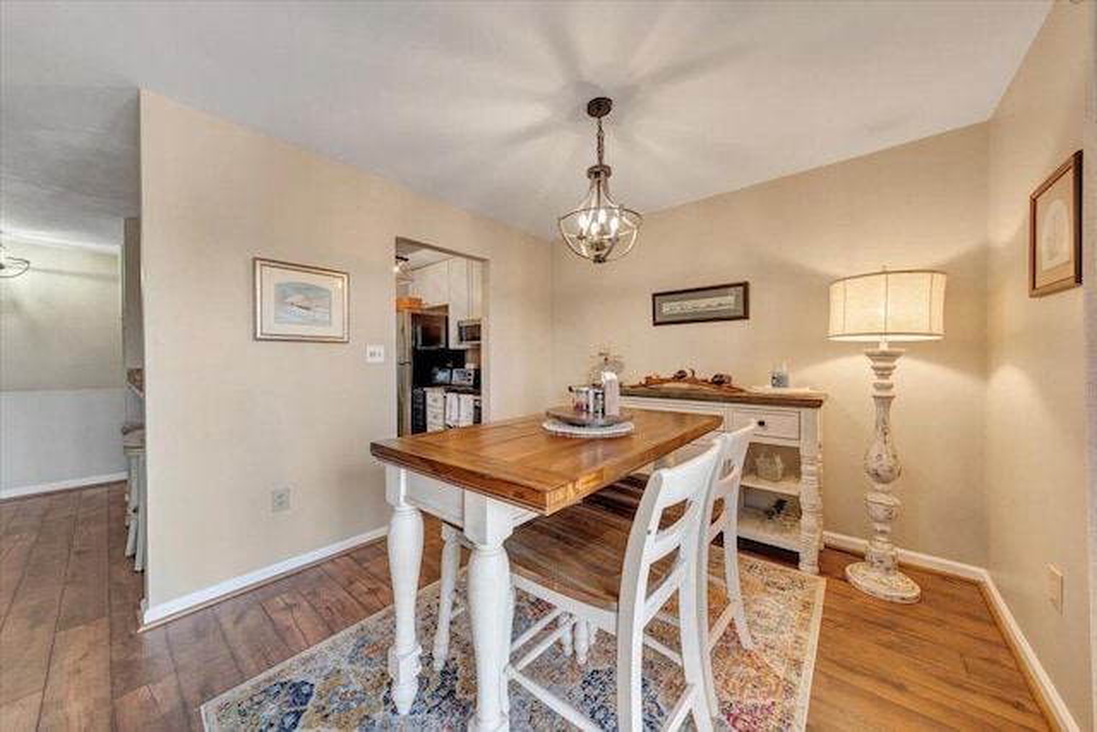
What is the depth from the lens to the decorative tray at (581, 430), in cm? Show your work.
Opposite edges: (542, 427), (633, 430)
Real size across the line of sight ≈ 33.0 cm
Size in the image = √((633 - 542)² + (430 - 427)²) = 91 px
Focal length ≈ 400 px
Distance from the camera = focal length · real size / size in the image = 400 · 33.0 / 91 = 145.1 cm
